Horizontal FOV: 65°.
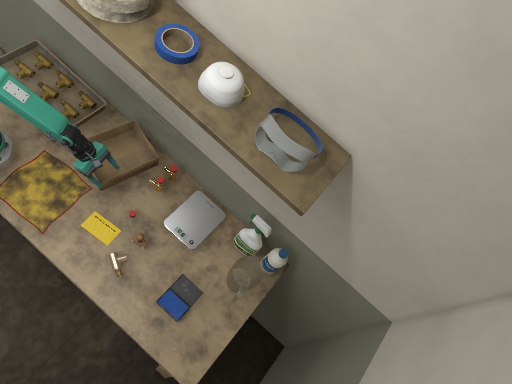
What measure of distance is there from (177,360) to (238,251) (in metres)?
0.472

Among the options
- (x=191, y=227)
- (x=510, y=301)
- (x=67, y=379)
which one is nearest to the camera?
(x=510, y=301)

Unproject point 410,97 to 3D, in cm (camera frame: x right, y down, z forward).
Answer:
(33.2, -20.3, 87.0)

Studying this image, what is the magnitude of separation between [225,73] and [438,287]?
2.881 ft

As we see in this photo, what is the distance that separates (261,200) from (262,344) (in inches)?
49.44

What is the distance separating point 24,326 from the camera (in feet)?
6.859

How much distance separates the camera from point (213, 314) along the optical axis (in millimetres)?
1540

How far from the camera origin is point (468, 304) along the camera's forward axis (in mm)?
1183

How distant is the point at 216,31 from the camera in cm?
110.0

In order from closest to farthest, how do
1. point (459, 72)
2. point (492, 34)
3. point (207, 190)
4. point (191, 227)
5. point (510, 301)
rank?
point (492, 34) → point (459, 72) → point (510, 301) → point (191, 227) → point (207, 190)

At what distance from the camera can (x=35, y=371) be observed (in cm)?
202.6

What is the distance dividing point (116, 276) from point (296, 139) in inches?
34.68

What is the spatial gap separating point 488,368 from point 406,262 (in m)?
0.365

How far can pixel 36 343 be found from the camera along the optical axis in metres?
2.076

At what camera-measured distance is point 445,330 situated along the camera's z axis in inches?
46.75

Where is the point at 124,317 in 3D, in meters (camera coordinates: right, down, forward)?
(-0.468, 0.446, 1.441)

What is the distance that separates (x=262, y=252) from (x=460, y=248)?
0.829 metres

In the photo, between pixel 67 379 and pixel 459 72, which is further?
pixel 67 379

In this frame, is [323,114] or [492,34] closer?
[492,34]

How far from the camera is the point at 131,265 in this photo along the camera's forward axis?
1523 mm

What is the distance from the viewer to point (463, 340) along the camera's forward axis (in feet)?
3.557

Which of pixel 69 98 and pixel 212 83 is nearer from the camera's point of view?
pixel 212 83

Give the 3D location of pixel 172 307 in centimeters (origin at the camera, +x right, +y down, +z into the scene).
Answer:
(-30.7, 42.5, 149.2)
